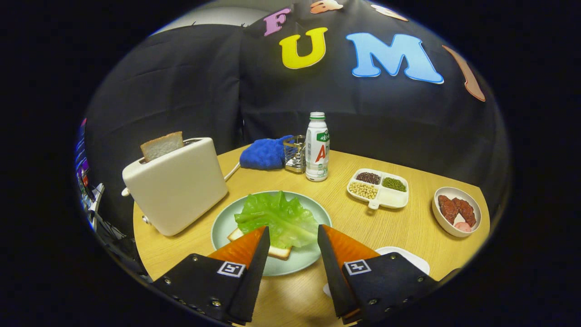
[request] Would sliding the white toaster a little rightward in the image bring it nearer to the white drink bottle at column 317, row 147?
[reply] Yes.
[request] To get rid of the white toaster with a single half-width crop, which side should I cut away, right or left?
[reply] Left.
[request] If a sensor reports each object's distance from the lens in meters, which reading would be higher, the white toaster or the white drink bottle at column 317, row 147?
[reply] The white drink bottle.
[request] Lowering the maximum range of a depth filter until one of the white drink bottle at column 317, row 147 or the white toaster is dropped, which goes first?
[reply] The white drink bottle.
